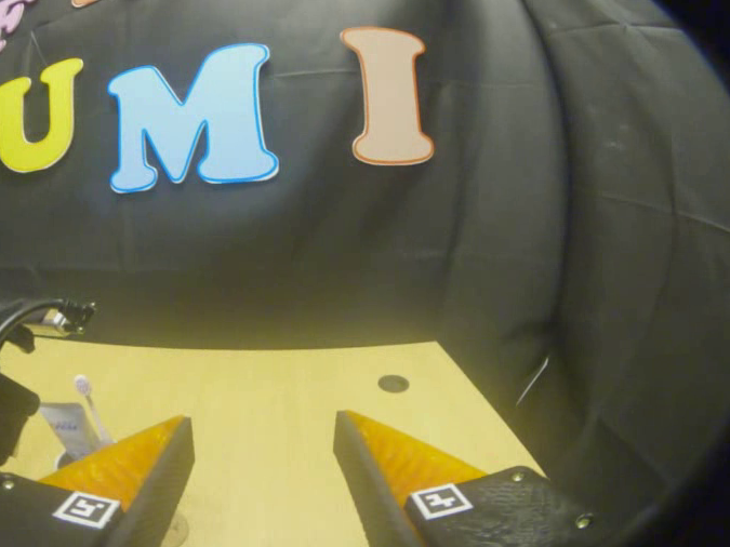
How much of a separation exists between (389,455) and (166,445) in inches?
3.34

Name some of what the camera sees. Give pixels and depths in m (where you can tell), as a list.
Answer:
- tabletop (394, 383): 0.569 m
- pale disc (175, 534)
- toothbrush (83, 386)

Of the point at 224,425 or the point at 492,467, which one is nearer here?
the point at 492,467

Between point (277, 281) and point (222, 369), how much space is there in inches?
8.38

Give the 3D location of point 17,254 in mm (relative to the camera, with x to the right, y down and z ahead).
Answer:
(-814, -53, 523)

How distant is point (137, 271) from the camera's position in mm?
597

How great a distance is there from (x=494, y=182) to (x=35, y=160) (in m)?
0.986

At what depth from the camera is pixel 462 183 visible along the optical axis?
23.70 inches

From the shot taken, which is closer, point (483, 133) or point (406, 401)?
point (406, 401)

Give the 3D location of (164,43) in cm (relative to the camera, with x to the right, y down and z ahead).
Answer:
(-34.7, -53.2, 46.3)

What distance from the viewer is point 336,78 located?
516 millimetres

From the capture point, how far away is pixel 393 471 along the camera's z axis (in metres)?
0.101

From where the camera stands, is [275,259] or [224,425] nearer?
[224,425]

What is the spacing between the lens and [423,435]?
17.19 inches

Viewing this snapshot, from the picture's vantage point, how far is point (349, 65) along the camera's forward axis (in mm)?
513

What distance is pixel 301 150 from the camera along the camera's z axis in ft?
1.793

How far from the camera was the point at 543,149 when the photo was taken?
60.2 cm

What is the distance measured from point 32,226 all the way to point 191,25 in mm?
634
